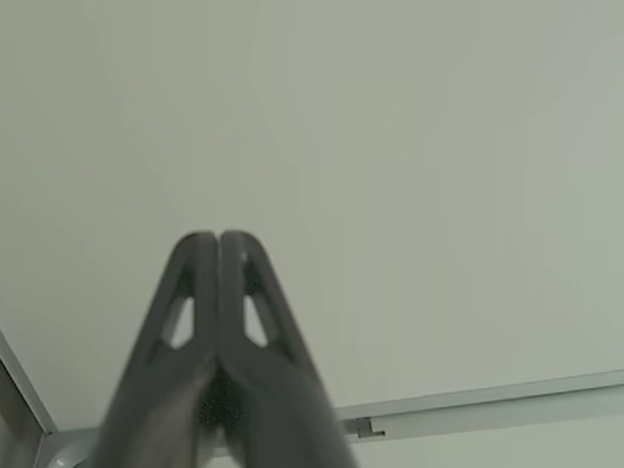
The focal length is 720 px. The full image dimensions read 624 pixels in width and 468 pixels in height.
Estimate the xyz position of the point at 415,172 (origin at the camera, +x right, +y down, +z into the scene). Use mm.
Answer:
(101, -63, 726)

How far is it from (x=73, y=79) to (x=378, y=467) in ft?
2.141

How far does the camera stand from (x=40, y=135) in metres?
0.678

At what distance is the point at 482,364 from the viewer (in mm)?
887

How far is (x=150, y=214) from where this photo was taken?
0.740 meters

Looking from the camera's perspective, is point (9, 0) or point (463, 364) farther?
point (463, 364)

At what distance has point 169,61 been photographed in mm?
641

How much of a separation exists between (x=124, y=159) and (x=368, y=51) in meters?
0.260

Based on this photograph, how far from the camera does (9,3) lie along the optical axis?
23.62 inches

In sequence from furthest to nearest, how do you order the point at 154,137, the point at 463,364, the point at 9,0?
the point at 463,364, the point at 154,137, the point at 9,0

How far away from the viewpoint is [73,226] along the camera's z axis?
2.435 feet

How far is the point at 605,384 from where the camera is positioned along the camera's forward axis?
916mm

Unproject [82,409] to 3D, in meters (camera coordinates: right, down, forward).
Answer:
(-0.301, 0.229, 0.914)

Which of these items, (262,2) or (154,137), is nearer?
(262,2)

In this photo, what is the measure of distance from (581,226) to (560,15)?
234 millimetres

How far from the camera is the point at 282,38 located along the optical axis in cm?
63.5

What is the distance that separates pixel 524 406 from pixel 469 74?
1.549 ft

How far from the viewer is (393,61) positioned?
2.149 feet

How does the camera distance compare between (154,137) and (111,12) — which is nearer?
(111,12)

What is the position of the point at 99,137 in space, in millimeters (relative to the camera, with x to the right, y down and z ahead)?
(-210, -96, 682)

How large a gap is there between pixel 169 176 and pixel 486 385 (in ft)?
1.555

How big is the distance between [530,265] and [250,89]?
1.192 feet

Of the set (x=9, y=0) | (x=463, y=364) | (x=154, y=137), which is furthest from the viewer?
(x=463, y=364)
